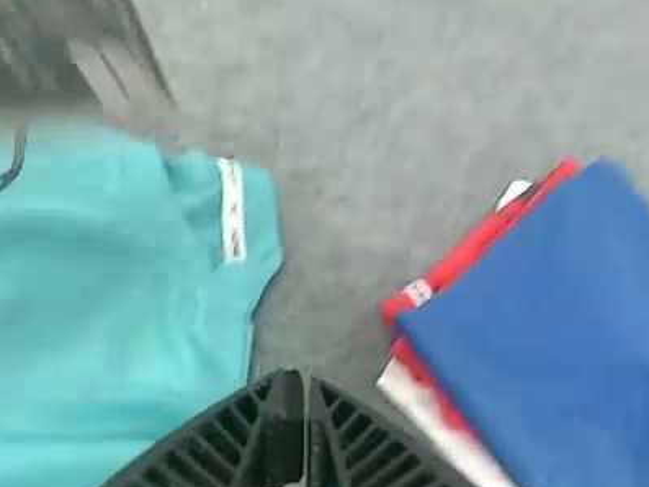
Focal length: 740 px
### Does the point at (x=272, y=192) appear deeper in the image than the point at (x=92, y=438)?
Yes.

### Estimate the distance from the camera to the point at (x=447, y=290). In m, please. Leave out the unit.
0.335

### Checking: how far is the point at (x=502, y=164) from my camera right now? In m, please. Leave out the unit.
0.451

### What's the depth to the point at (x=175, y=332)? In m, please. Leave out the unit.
0.313

